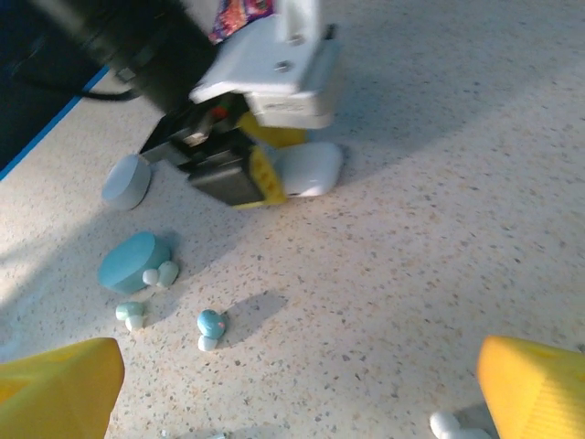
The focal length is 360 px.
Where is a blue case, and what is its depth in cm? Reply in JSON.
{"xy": [130, 261], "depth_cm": 28.4}
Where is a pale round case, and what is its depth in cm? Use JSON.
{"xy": [126, 180], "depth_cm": 35.1}
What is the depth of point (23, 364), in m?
0.076
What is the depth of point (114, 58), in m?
0.189
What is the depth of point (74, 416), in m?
0.076
